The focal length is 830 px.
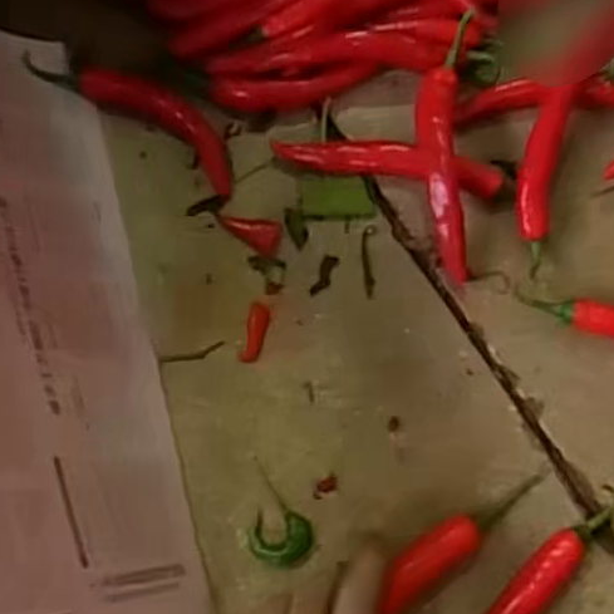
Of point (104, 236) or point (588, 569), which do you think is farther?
point (104, 236)

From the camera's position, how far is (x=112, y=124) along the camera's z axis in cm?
55.2

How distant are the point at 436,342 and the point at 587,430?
0.331 ft

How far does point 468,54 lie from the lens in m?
0.53

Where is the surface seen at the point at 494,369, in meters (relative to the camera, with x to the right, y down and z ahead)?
(0.111, 0.037, 0.491)

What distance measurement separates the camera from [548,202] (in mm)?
508

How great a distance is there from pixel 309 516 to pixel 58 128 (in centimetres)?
28.3

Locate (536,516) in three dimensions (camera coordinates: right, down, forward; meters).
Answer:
(0.131, 0.120, 0.467)

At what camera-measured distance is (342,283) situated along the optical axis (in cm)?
51.2

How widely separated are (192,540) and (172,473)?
0.04 meters

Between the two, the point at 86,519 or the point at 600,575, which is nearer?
the point at 86,519

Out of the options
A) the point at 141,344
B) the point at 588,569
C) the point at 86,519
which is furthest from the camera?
the point at 141,344

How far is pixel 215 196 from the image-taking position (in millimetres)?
530

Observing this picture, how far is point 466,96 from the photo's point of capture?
0.53 m

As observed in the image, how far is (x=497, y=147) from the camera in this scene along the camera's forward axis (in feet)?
1.73

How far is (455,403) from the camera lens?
0.49 m

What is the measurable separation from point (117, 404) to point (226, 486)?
0.256 feet

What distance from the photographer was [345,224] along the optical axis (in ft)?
1.71

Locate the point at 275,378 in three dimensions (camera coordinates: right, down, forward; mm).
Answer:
(-19, 43, 499)

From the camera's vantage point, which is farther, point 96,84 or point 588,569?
point 96,84

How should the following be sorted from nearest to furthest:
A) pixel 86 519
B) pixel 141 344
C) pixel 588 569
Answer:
pixel 86 519
pixel 588 569
pixel 141 344

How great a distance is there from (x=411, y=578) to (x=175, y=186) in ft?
0.91

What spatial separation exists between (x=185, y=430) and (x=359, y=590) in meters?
0.15
